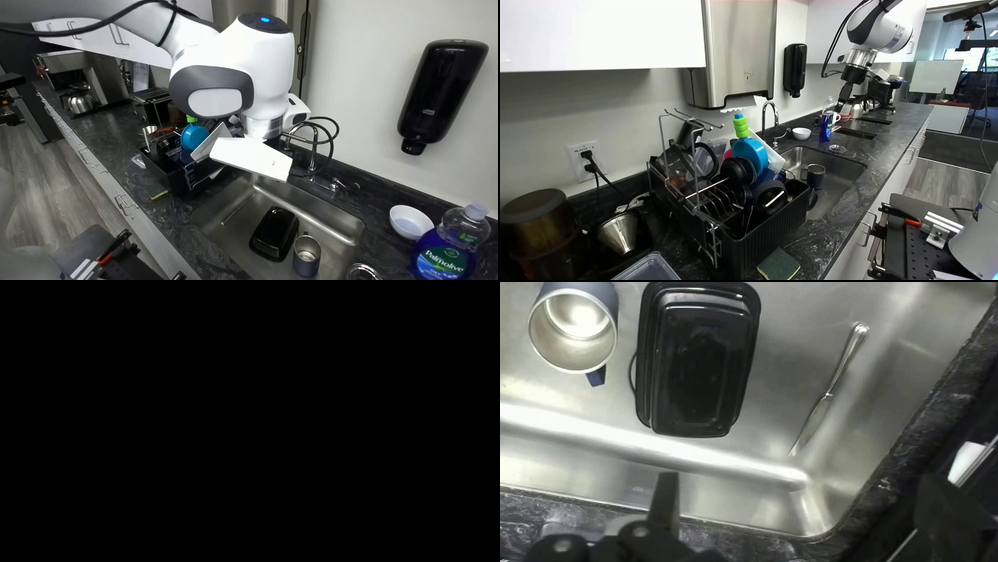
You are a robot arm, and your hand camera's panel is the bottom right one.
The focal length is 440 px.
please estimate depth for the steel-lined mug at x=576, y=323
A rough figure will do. 518 mm
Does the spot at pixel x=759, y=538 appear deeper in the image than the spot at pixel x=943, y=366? Yes
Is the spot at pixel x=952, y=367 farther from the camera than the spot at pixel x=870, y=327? No
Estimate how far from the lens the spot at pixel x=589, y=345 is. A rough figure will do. 505 mm
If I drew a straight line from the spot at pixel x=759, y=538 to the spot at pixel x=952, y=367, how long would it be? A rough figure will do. 334 mm
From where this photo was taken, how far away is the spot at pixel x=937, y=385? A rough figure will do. 525 mm
